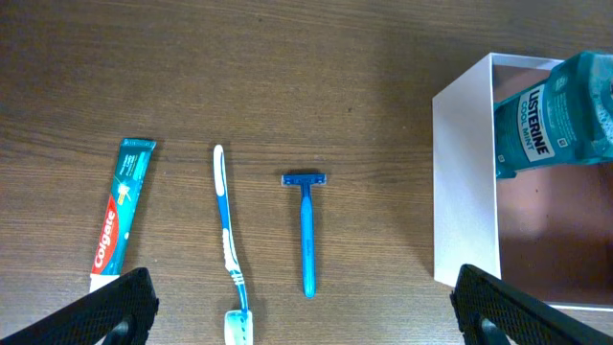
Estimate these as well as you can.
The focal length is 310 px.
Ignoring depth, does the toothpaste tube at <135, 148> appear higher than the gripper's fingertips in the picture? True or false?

True.

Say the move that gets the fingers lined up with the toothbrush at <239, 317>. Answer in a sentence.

The offset is 58 mm left and 161 mm down.

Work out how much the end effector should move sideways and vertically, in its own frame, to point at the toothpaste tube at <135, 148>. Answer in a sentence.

In the end effector's frame, pointing the fingers straight at the toothpaste tube at <135, 148> calls for a shift of 160 mm left and 34 mm down.

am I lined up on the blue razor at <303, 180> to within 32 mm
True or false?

false

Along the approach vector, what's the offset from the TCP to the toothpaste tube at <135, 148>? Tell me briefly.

Estimated 199 mm.

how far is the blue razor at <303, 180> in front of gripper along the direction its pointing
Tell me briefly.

About 194 mm along the axis.

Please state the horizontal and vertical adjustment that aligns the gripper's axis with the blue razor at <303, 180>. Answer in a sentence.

To line the gripper up with the blue razor at <303, 180> in its own frame, it should move 3 mm left and 65 mm down.

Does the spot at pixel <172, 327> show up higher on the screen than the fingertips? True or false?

False.

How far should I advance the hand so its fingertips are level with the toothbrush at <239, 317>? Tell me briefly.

118 mm ahead.

